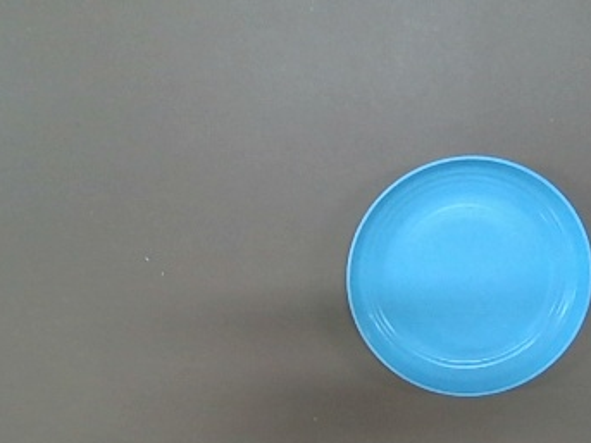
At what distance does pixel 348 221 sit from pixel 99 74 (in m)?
0.238

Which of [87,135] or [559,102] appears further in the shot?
[87,135]

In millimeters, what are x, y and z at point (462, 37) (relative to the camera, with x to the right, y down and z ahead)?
(133, -146, 529)

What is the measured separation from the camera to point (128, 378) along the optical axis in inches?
23.69

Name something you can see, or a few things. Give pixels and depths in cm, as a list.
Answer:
- blue plate (471,276): 54.1 cm

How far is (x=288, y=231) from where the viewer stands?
0.566 m

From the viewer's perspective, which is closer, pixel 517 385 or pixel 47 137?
pixel 517 385

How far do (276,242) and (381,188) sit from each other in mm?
99

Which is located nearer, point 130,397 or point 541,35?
point 541,35

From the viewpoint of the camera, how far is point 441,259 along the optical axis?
543 mm

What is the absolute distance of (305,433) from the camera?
58.3cm

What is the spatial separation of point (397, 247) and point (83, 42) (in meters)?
0.307

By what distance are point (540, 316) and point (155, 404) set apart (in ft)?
1.130

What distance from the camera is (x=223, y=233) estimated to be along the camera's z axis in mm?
575

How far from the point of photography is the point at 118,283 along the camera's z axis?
23.36 inches

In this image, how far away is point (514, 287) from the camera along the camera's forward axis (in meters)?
0.536

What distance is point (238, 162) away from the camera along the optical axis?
56.6cm

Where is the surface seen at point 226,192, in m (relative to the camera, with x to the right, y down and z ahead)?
(-0.056, -0.024, 0.570)
